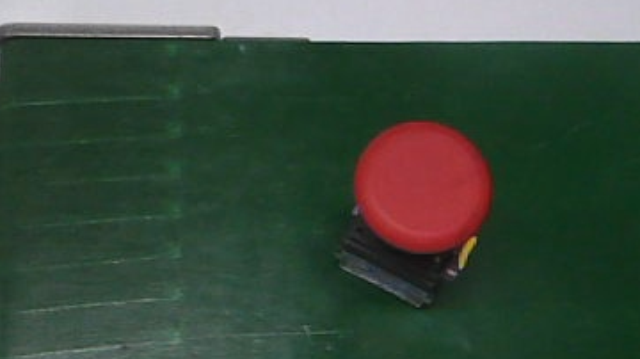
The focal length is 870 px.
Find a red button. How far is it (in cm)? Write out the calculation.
Pixel: (422, 178)
Edges: (354, 187), (491, 187)
Size in pixels = 491 - 354 = 137 px
Real size ≈ 3.9 cm
Depth = focal length * real size / size in pixels = 870 * 3.9 / 137 = 24.8 cm
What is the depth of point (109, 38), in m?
0.317
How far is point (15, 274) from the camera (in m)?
0.292
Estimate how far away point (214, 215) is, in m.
0.307
